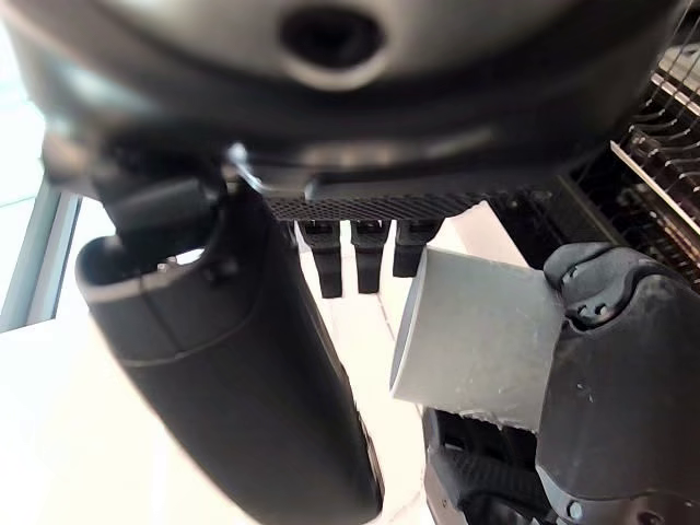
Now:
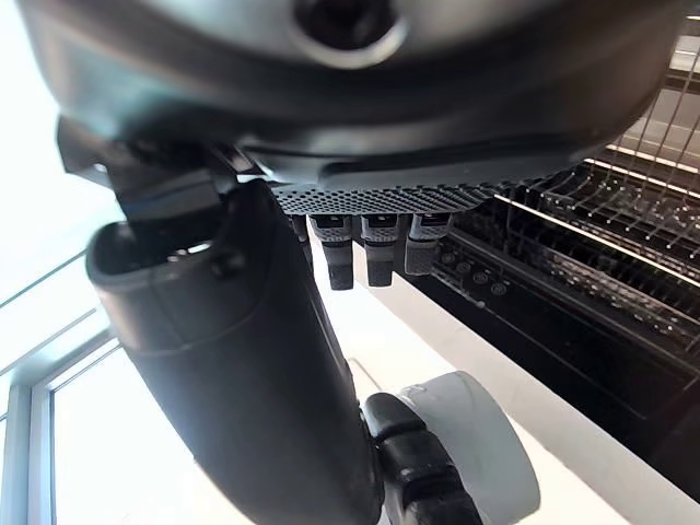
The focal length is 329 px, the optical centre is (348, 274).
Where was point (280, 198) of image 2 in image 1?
moved
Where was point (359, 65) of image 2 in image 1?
moved
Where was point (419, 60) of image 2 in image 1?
on the gripper
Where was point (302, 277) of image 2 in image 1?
on the gripper
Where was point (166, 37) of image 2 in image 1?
on the gripper
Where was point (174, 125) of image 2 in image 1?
on the gripper
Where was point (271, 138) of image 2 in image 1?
on the gripper
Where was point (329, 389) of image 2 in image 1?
on the gripper
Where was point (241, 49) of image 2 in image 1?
on the gripper
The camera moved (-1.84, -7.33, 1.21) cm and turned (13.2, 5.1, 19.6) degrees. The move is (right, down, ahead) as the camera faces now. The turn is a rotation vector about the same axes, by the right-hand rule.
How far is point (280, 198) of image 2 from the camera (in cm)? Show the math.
Same point in image 1: it moved, so can't triangulate
Depth ≈ 9.1 cm
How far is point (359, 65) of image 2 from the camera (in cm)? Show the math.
Same point in image 1: it moved, so can't triangulate
Depth ≈ 4.4 cm
